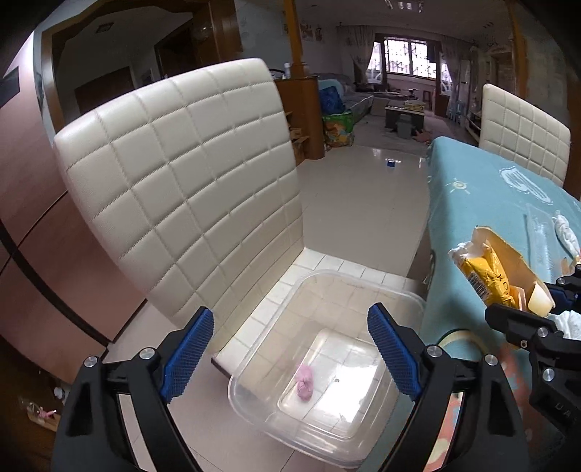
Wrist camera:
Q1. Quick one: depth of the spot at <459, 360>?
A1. The camera is 6.2 cm from the spot at <459, 360>.

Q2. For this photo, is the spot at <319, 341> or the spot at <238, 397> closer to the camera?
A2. the spot at <238, 397>

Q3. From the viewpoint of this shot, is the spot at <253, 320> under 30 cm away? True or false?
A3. false

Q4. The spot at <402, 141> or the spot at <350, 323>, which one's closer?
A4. The spot at <350, 323> is nearer.

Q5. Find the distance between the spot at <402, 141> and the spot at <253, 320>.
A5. Roughly 296.3 cm.

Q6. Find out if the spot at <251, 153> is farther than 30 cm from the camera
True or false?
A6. true

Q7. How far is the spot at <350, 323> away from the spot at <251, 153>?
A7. ~37.4 cm

